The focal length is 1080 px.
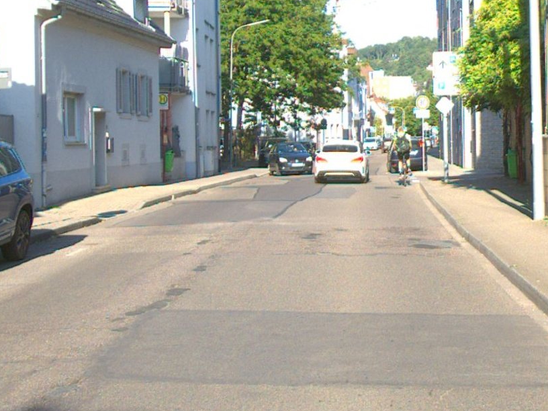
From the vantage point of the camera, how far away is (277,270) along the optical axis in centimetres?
1323

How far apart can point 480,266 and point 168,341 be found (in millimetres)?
5902

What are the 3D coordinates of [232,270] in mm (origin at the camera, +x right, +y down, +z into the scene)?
(-501, 743, 13275)

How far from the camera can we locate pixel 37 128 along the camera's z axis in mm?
25834

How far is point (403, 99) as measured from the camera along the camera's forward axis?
4767 cm

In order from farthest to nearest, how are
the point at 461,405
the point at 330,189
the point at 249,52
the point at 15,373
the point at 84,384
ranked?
the point at 249,52, the point at 330,189, the point at 15,373, the point at 84,384, the point at 461,405

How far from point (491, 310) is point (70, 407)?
464cm

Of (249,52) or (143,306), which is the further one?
(249,52)

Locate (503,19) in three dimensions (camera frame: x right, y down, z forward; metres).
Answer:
(6.34, -4.90, 29.40)

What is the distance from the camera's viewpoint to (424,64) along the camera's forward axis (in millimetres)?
32644

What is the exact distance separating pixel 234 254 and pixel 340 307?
4.86 metres

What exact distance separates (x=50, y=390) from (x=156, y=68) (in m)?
31.1

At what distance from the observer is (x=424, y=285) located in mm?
11633

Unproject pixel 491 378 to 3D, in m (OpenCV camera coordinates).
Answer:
(1.46, 1.11, 7.26)

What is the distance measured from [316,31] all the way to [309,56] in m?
1.79

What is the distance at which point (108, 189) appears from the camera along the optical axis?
30884mm

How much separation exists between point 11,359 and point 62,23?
1988 centimetres

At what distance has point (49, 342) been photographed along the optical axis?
29.5ft

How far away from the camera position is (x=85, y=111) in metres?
29.8

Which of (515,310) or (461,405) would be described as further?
(515,310)

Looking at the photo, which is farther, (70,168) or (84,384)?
(70,168)

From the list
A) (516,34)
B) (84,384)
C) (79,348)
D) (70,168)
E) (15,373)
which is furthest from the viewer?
(70,168)

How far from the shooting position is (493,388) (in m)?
6.97
